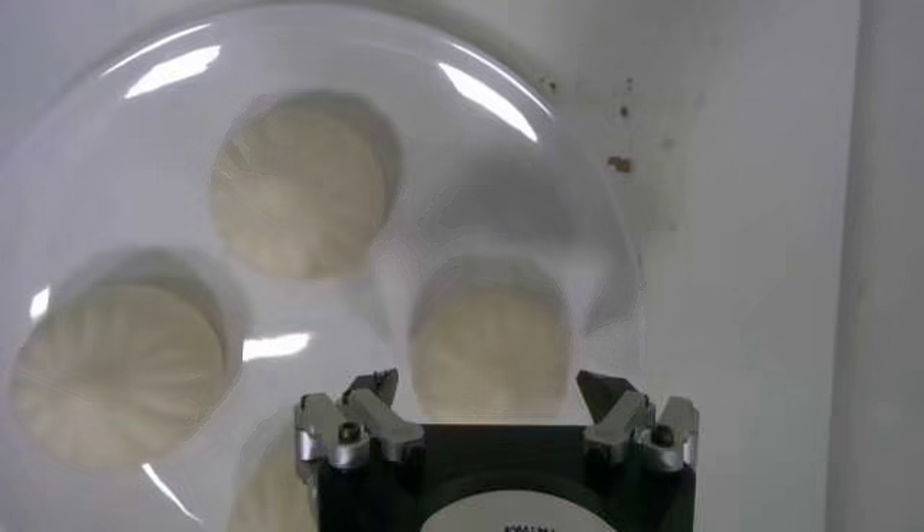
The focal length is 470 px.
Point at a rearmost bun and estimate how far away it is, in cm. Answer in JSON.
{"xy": [488, 343], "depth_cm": 26.0}
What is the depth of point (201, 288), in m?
0.235
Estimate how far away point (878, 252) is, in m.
0.300
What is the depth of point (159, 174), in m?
0.225
